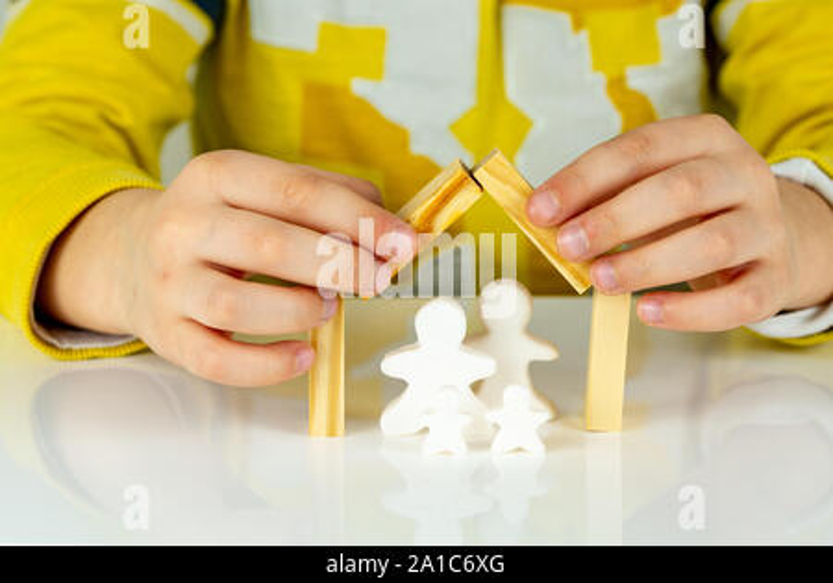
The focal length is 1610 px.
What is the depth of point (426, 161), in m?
1.005
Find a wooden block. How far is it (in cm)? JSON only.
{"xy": [608, 363], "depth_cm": 69.8}
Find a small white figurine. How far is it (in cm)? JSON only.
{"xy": [435, 371], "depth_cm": 67.7}
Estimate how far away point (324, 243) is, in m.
0.672
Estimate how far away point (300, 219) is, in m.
0.681
